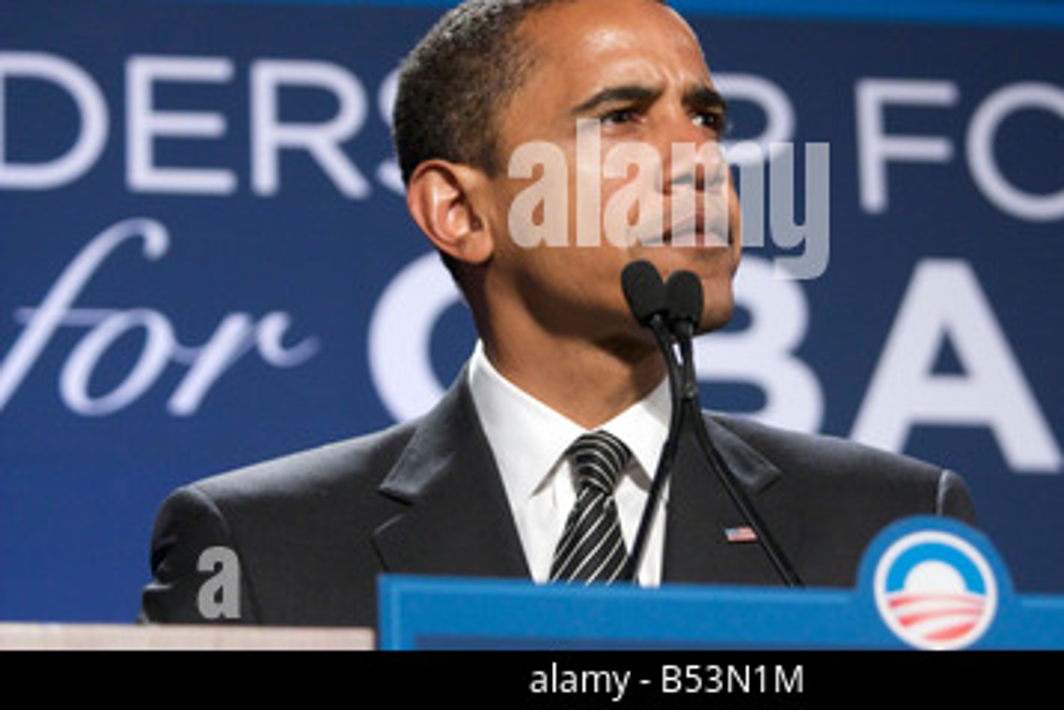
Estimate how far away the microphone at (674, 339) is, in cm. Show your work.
Edges: (633, 261), (636, 577)
Actual span across the view: about 21.4 cm
Span in pixels = sqrt((636 - 633)^2 + (577 - 261)^2) = 316 px
Focal length: about 7750 px
Depth = focal length * actual span / span in pixels = 7750 * 21.4 / 316 = 524.8 cm
